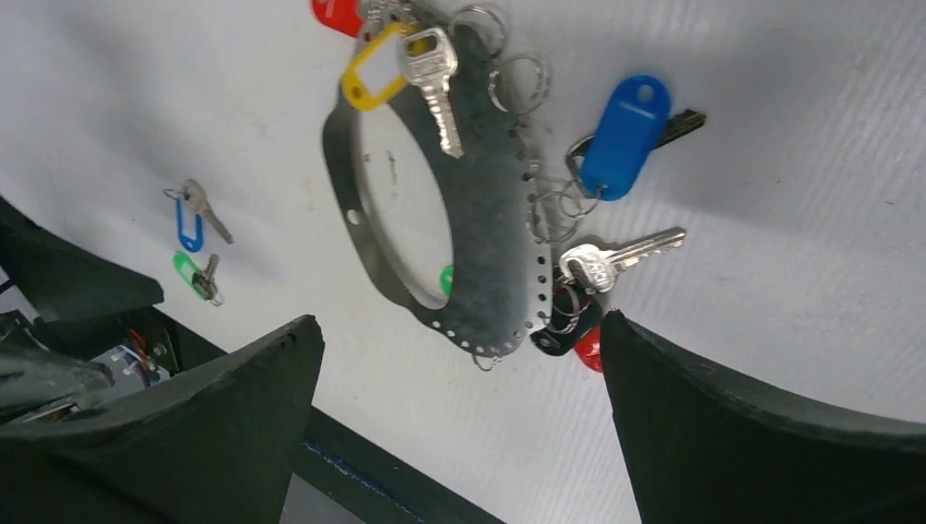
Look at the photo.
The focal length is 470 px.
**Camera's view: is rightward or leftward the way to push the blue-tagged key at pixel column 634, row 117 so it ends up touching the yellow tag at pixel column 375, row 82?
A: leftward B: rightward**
A

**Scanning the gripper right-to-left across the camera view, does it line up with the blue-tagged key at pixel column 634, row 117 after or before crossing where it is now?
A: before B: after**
A

